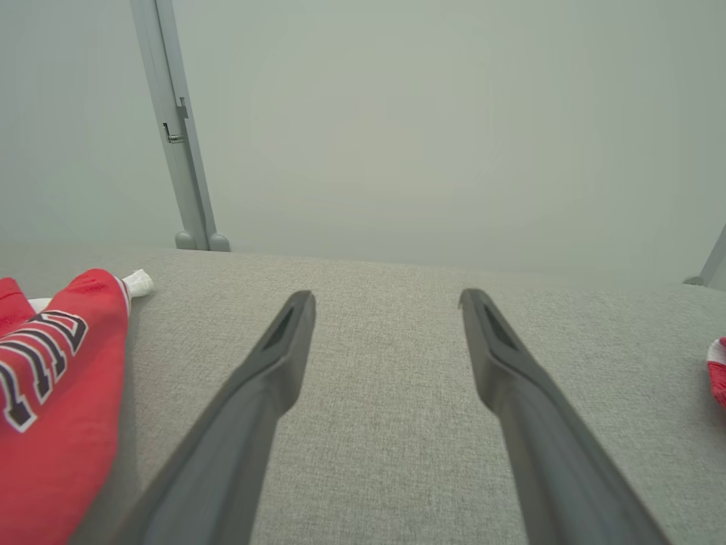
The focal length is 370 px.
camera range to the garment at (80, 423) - 18cm.
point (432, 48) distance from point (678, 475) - 56cm.
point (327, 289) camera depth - 34cm.
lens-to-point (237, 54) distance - 58cm.
